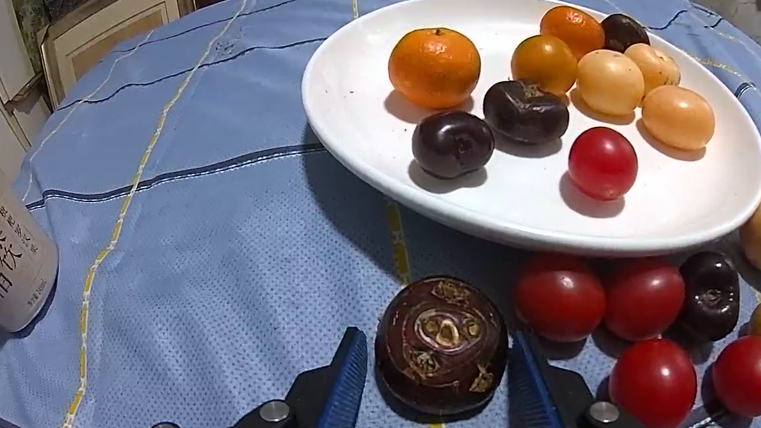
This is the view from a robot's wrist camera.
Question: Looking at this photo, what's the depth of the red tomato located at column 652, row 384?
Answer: Approx. 93 millimetres.

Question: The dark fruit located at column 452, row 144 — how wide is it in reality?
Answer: Approx. 33 millimetres.

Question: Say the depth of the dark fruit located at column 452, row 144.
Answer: Approx. 147 millimetres.

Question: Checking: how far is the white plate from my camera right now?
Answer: Approx. 157 millimetres.

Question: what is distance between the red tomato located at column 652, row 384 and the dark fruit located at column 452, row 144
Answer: Approx. 110 millimetres.

